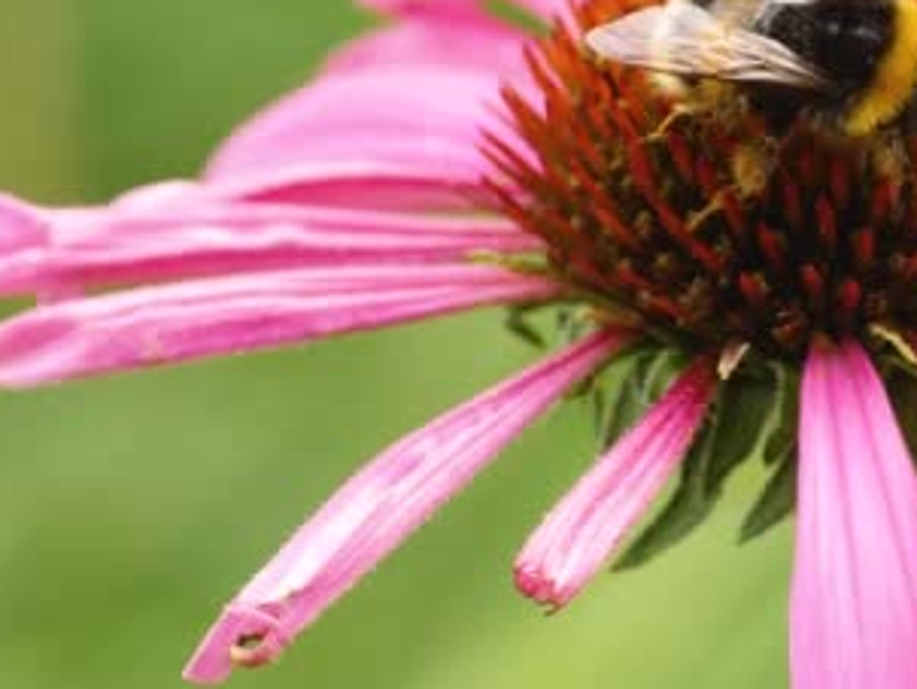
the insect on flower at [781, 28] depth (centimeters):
22.0
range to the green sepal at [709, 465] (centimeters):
22.0
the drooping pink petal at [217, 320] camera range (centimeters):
22.3
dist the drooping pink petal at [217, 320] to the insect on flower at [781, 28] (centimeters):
3.5
